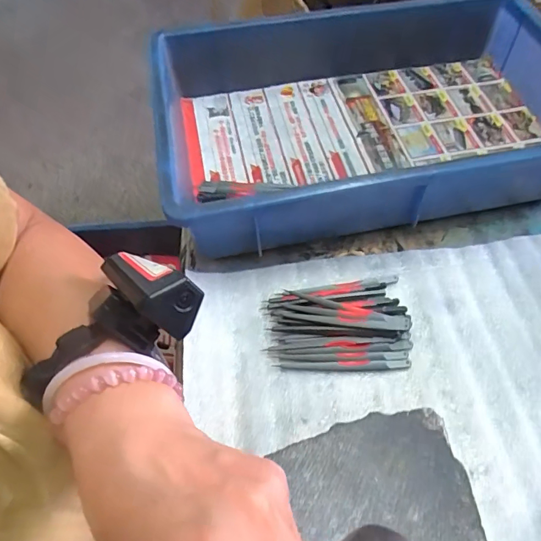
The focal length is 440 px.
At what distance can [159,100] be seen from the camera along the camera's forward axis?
45.0cm

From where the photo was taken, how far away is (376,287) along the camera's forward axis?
38.0cm

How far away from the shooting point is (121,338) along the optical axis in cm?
23.7

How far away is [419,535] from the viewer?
0.712 ft

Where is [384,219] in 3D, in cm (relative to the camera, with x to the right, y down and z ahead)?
(10.6, -4.6, 40.8)

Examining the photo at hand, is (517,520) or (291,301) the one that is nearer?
(517,520)

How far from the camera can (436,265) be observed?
396mm

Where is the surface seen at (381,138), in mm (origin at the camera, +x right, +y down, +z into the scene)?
(127, -147, 507)

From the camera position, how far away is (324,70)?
576 millimetres

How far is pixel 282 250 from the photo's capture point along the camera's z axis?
421mm

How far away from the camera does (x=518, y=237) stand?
41.1cm

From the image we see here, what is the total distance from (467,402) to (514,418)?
0.115 ft

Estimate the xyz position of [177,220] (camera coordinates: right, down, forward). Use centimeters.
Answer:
(-7.3, -3.8, 36.1)

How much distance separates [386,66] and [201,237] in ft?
1.226

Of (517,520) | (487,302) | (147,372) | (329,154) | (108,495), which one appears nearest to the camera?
(108,495)

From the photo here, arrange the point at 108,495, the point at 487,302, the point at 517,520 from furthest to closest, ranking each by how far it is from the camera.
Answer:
the point at 487,302
the point at 517,520
the point at 108,495

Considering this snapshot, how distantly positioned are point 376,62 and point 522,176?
26.8cm

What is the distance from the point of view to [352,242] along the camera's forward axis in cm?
42.2

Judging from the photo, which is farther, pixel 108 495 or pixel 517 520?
pixel 517 520

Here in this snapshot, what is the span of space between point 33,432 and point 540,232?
0.446 meters

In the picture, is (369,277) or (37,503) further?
(369,277)

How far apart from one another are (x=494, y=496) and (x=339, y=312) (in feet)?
0.567

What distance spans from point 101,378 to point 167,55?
44.7 cm
